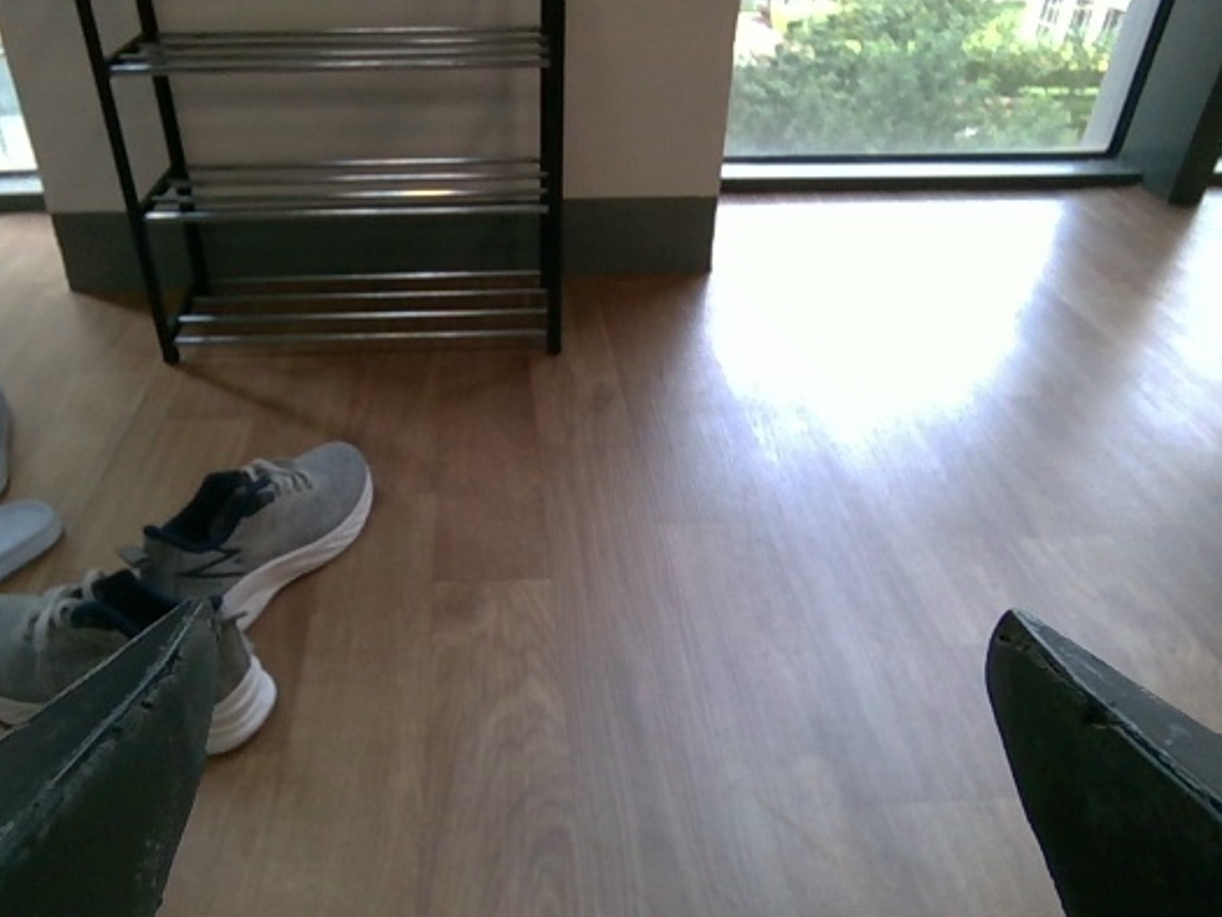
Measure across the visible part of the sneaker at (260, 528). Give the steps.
Actual span ≈ 11.2 cm
Edge pixels: (216, 472), (299, 576)
Span in pixels = √((299 - 216)² + (576 - 472)²) = 133 px
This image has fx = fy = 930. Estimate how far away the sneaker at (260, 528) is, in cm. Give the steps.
Depth = focal length · actual span / span in pixels = 930 · 11.2 / 133 = 78.3 cm
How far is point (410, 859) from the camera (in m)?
0.604
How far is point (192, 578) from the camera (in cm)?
72.0
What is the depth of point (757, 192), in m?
1.586
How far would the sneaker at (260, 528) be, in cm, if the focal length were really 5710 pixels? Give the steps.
Depth = focal length · actual span / span in pixels = 5710 · 11.2 / 133 = 480.8 cm
